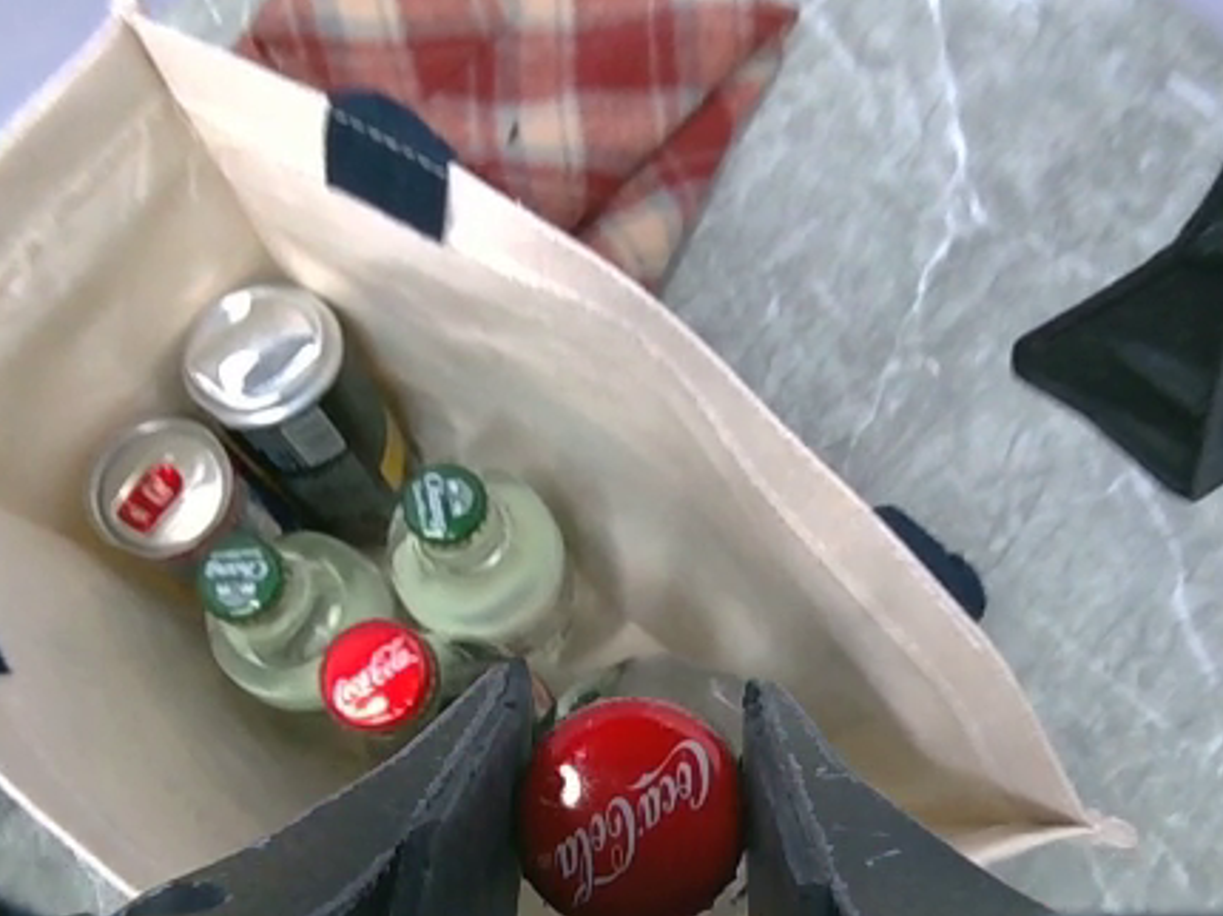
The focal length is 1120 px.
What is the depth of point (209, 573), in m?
0.348
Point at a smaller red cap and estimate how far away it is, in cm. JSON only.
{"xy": [374, 678], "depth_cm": 26.4}
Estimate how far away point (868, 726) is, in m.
0.338
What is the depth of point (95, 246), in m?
0.321
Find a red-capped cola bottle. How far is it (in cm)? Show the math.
Location: (629, 820)
Edge pixels: (521, 816), (738, 816)
Size in pixels = 738 - 521 = 217 px
Real size ≈ 1.8 cm
Distance from the camera = focal length × real size / size in pixels = 1120 × 1.8 / 217 = 9.3 cm
